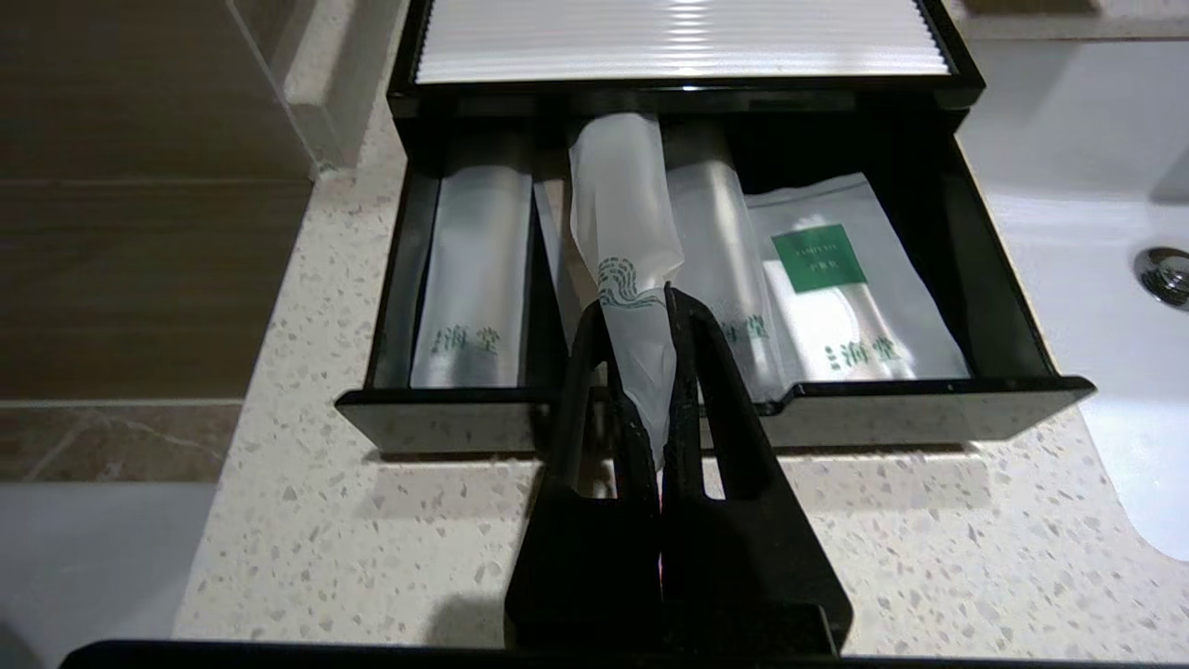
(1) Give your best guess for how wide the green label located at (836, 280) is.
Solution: Approximately 2.8 cm.
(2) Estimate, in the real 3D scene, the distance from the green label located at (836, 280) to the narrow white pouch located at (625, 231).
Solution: Approximately 10.7 cm.
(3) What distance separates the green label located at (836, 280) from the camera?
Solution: Approximately 22.3 cm.
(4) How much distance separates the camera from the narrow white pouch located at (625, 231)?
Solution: Approximately 15.4 cm.
